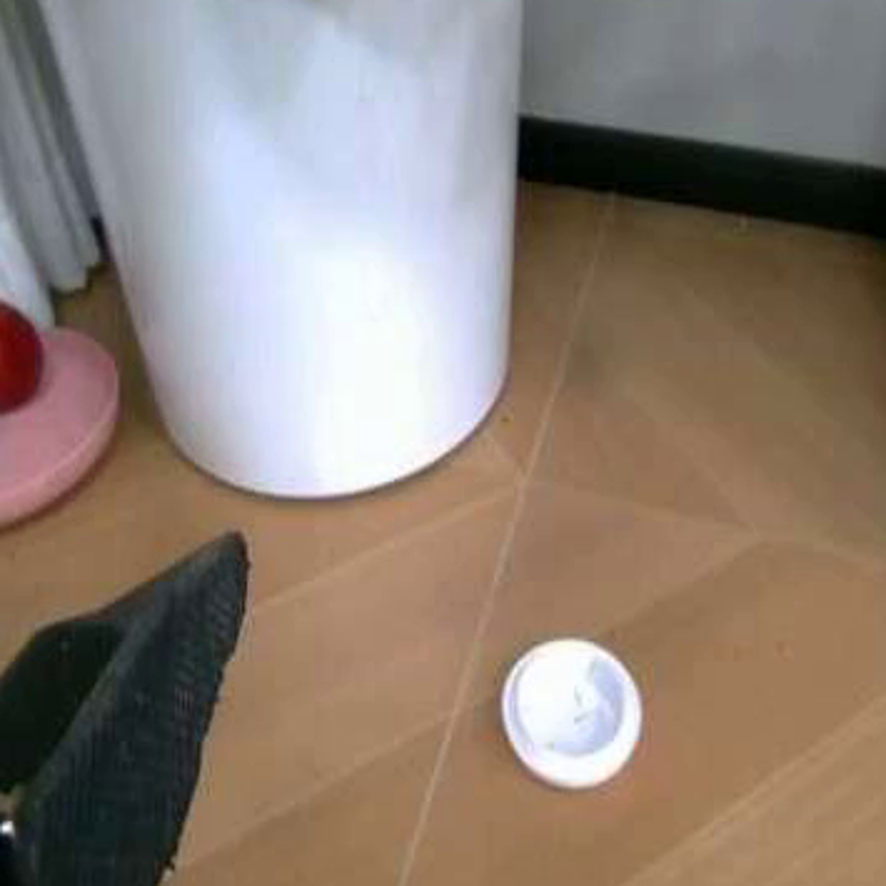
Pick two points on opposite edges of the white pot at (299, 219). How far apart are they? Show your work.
Actual size ≈ 31.5 cm
Edge pixels: (106, 219), (510, 219)
Size in pixels = 510 − 106 = 404 px
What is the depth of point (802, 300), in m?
0.862
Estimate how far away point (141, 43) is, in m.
0.499
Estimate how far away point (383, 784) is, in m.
0.532
